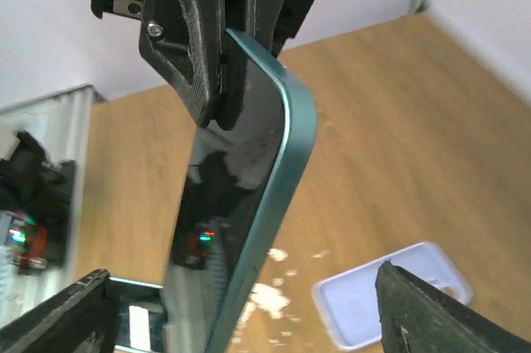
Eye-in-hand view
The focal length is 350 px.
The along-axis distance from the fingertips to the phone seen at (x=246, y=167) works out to 1 cm.
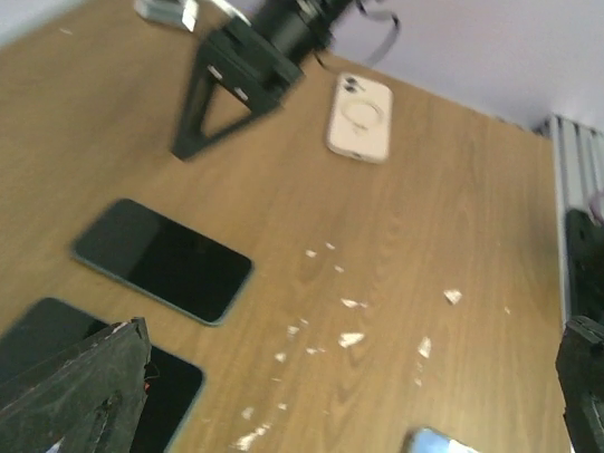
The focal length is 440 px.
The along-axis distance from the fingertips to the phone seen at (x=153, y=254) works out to 25 cm.
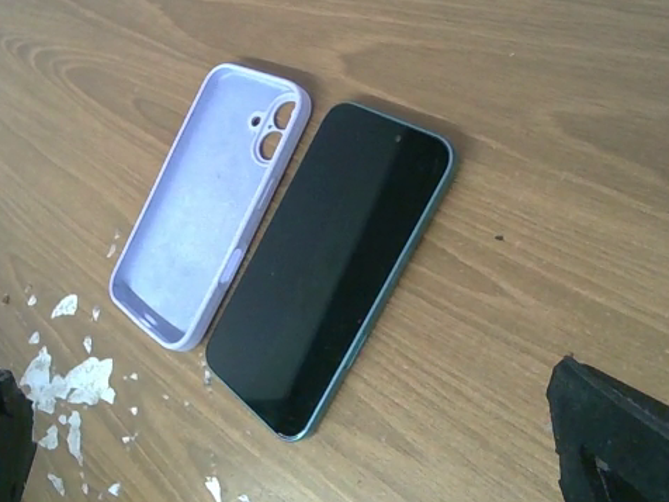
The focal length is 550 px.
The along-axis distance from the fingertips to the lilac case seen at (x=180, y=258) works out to 19 cm.
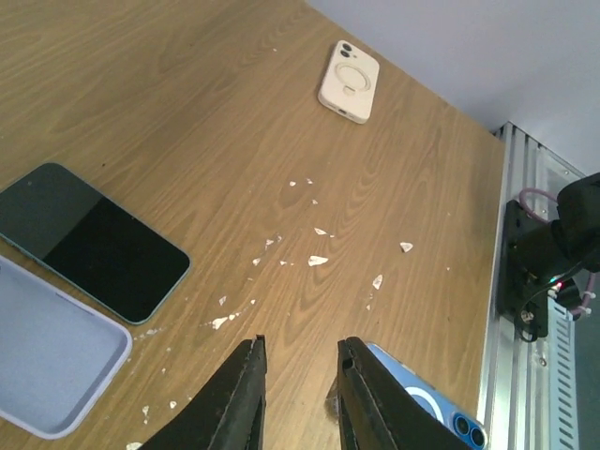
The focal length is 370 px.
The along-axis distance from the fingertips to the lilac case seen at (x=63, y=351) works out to 12 cm.
